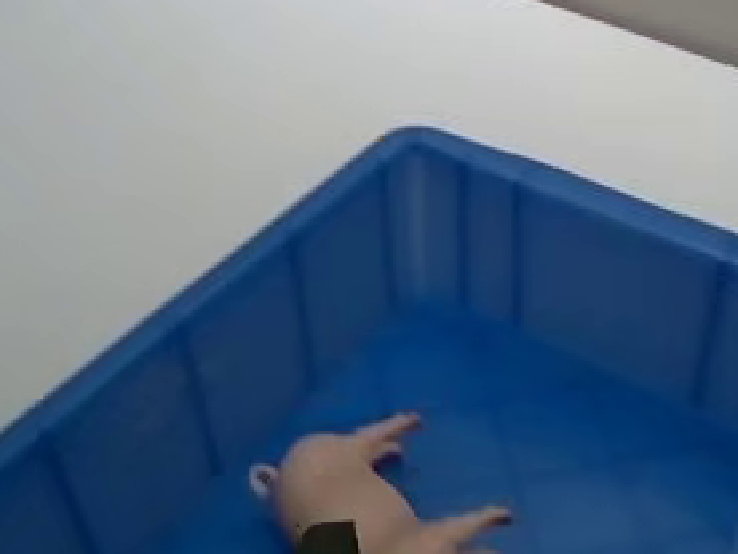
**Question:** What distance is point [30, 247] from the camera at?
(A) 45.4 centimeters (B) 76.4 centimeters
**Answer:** A

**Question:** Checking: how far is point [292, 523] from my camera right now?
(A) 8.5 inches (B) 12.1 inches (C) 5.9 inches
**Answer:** B

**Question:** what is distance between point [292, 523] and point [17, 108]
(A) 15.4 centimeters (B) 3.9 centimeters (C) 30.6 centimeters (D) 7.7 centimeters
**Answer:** C

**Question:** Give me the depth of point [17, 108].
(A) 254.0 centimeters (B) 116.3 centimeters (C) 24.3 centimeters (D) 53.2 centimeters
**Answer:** D

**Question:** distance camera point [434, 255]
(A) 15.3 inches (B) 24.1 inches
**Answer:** A

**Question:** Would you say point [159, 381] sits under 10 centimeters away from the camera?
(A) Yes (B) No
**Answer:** B

